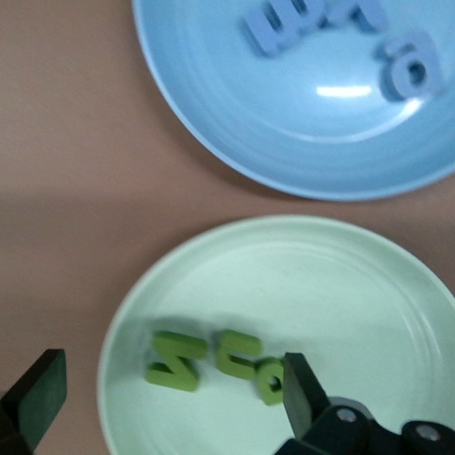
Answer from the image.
Prompt: Along the gripper's forward direction, how far do the fingertips have left to the small chunky olive-green letter near (x=178, y=374)?
Response: The small chunky olive-green letter near (x=178, y=374): 0.040 m.

Prompt: Using the camera on my hand, how far up or down is the small chunky olive-green letter near (x=178, y=374) from where I point?
Response: That's 0.022 m down, gripper frame.

